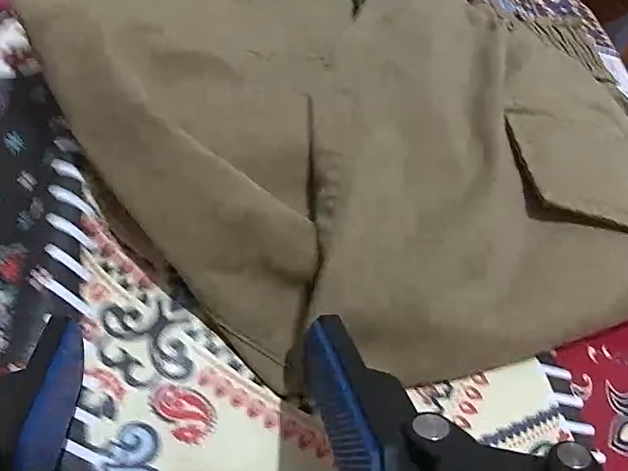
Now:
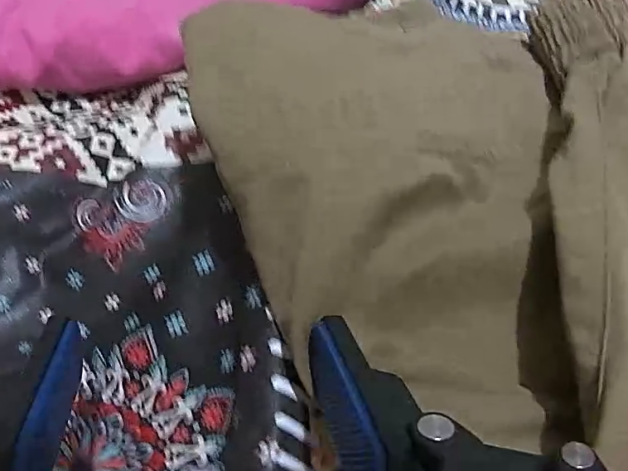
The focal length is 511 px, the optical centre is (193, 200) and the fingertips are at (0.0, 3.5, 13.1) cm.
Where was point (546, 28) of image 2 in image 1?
out of view
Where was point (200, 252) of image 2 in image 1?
[10, 132]
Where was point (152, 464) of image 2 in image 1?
out of view
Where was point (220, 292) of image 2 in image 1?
[24, 165]
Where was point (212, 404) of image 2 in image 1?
[10, 260]
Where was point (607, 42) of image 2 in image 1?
out of view
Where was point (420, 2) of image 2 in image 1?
out of view
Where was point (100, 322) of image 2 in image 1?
out of view
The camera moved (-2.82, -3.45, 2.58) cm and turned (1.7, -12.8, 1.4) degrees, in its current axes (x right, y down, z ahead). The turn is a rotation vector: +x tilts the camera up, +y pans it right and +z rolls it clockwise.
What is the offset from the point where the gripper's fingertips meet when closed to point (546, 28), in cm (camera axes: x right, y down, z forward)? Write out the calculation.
Same point in image 1: out of view, so can't triangulate
Depth by eye ≈ 17.0 cm
Right of the camera ≈ 15.0 cm
Down from the camera ≈ -7.3 cm
Offset = (right, down, depth) - fingertips = (15.0, -7.3, 17.0) - (0.0, 3.5, 13.1) = (15.0, -10.8, 3.9) cm
If I closed now, would that point be between the fingertips? no
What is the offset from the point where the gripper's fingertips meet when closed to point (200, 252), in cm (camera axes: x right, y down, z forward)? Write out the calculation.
Same point in image 1: (10, 132)
Lens distortion: small
Without the rotation = (10, 132) rotated by (-1.7, 12.8, -1.4) degrees = (130, 153)
Parallax in y = 153 - 252 = -99 px
Pixels from centre = 153 - 200 = -47 px
Depth = (focal length · move down - pixels from centre · move ahead) / parallax = (511 · (-3.45) - (-47) · 2.58) / (-99) = (-1762.95 - (-121.26)) / (-99) = -1641.69 / (-99) = 16.6 cm
Right of the camera = (x - centre x) · depth / focal length = (200 - 193) · 16.6 / 511 = 0.2 cm
Down from the camera = (y - centre y) · depth / focal length = (252 - 200) · 16.6 / 511 = 1.7 cm
Offset = (right, down, depth) - fingertips = (0.2, 1.7, 16.6) - (0.0, 3.5, 13.1) = (0.2, -1.8, 3.5) cm
If I closed now, would that point be between the fingertips? no
